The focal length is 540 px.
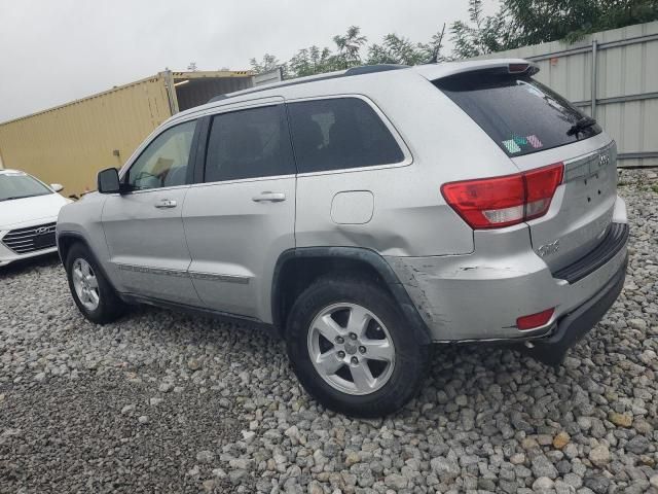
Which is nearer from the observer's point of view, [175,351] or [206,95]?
[175,351]

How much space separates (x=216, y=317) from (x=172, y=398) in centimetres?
58

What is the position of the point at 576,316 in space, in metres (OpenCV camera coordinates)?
(1.12, 0.32, 2.44)

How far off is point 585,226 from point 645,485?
1.15 metres

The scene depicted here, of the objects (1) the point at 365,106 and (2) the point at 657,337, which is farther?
(2) the point at 657,337

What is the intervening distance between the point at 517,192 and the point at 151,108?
899cm

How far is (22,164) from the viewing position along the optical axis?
55.7 feet

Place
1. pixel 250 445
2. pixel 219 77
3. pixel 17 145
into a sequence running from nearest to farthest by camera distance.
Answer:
pixel 250 445
pixel 219 77
pixel 17 145

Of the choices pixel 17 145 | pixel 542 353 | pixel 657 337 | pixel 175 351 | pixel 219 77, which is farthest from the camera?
pixel 17 145

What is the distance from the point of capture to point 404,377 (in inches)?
104

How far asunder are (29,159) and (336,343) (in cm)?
1652

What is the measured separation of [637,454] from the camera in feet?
8.08

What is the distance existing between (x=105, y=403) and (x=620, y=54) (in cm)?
864

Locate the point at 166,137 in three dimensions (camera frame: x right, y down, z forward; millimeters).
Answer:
(-1185, -796, 3906)

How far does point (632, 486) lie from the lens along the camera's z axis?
7.43 ft

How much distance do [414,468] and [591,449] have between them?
832 mm

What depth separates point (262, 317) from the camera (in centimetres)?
323

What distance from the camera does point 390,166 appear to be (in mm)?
2539

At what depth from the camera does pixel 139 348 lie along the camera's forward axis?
168 inches

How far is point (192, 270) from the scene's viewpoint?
355 centimetres

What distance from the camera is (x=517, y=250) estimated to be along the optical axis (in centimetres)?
228

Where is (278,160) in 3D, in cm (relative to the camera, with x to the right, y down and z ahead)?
(-29, -49, 305)
